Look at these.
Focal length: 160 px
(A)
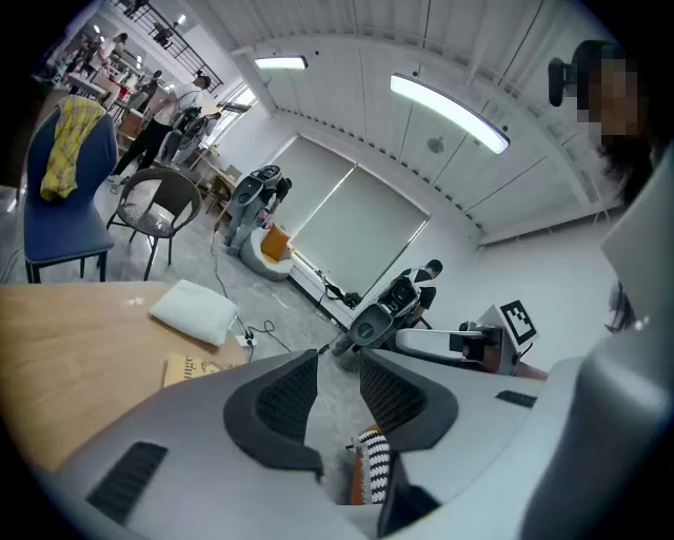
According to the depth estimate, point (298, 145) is 3.1 m from the camera.
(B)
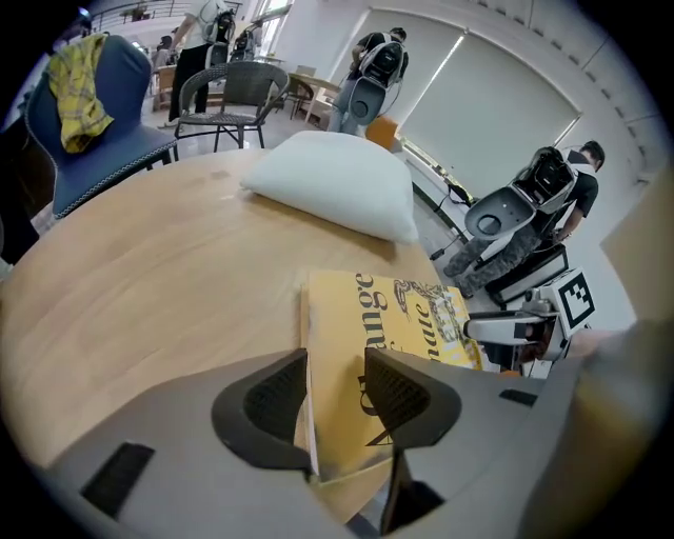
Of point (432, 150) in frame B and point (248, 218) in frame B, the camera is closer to point (248, 218) in frame B.
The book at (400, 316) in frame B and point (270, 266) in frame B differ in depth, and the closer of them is the book at (400, 316) in frame B.
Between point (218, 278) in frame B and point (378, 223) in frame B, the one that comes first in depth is point (218, 278) in frame B.
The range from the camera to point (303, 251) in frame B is 0.2 m.
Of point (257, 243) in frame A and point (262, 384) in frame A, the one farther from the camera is point (257, 243) in frame A.
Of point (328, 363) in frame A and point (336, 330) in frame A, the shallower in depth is point (328, 363) in frame A.
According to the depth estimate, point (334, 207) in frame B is 0.2 m from the camera.
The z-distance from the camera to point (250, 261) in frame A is 2.0 m.
